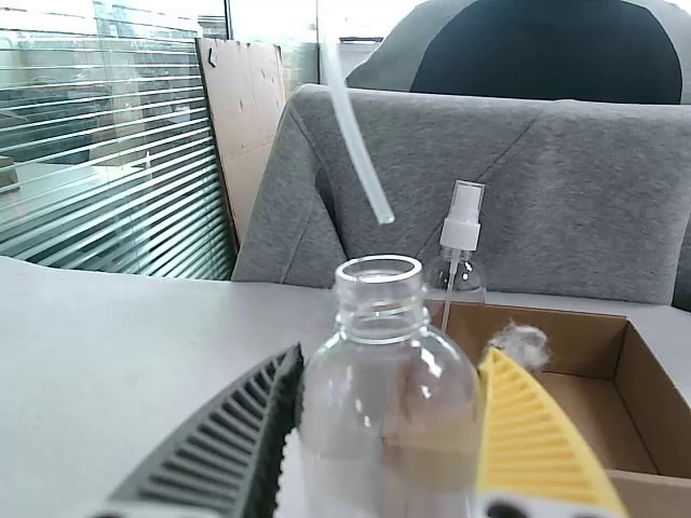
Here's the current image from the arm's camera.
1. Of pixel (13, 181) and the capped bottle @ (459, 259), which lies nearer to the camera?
the capped bottle @ (459, 259)
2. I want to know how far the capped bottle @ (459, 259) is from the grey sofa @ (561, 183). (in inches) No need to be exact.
7in
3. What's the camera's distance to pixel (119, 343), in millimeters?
394mm
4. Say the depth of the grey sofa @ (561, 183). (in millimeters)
412mm
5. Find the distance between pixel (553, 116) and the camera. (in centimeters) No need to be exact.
36cm
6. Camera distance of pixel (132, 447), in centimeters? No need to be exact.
29cm
